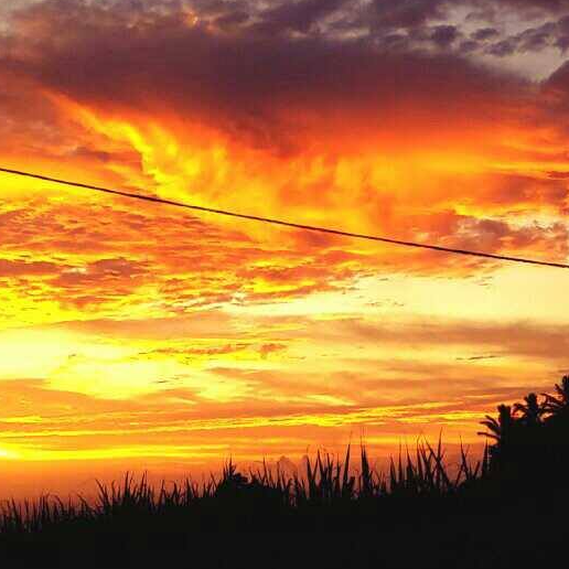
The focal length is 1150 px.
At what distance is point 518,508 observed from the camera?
19.3 m

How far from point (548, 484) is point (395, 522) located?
4760 mm

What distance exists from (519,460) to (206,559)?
986cm

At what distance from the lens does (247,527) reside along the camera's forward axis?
18099mm

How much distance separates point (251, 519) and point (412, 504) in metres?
2.81

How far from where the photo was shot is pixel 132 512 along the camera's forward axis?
19022mm

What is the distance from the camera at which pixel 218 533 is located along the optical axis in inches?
691

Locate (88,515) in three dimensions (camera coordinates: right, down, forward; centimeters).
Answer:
(-334, 395, 1933)

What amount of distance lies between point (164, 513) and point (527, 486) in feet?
22.9

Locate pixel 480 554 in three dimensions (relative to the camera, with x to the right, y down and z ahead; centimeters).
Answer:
(242, 334, 1424)

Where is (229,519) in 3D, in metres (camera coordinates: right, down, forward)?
(-0.88, 3.81, 18.40)

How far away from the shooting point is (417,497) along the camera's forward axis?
64.0 ft

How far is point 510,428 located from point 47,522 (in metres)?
9.40

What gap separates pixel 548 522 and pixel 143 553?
5.92 meters

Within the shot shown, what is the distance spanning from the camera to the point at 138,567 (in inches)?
579

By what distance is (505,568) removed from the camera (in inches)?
542

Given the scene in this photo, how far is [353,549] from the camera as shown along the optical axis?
48.0 feet

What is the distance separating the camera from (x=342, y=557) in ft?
46.1
